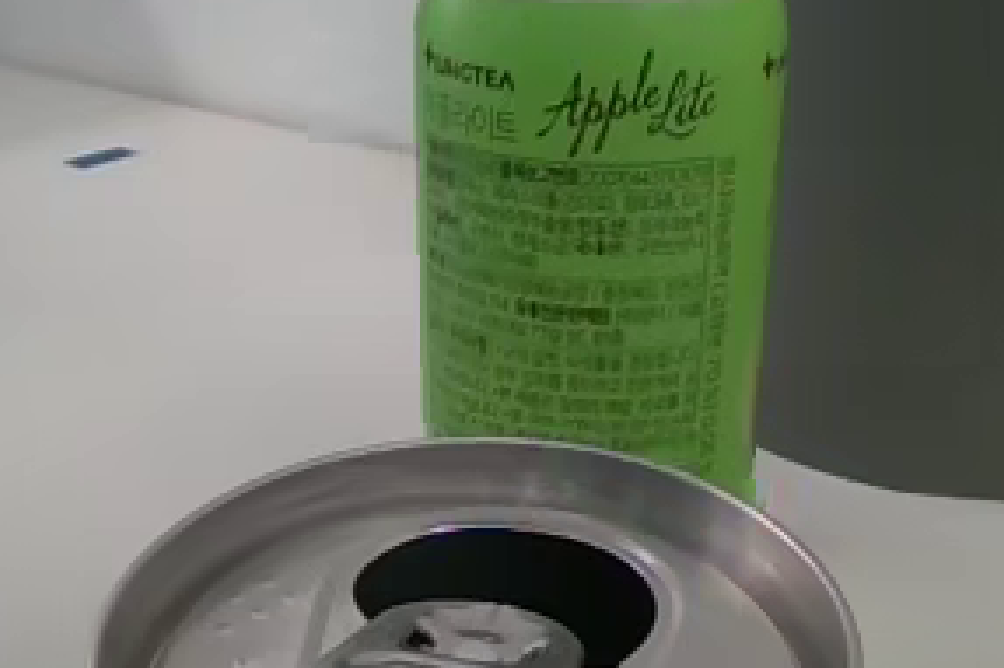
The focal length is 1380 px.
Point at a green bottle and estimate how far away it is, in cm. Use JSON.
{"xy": [599, 106], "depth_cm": 20.8}
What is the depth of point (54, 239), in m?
0.597
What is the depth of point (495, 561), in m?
0.121
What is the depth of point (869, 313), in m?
0.372
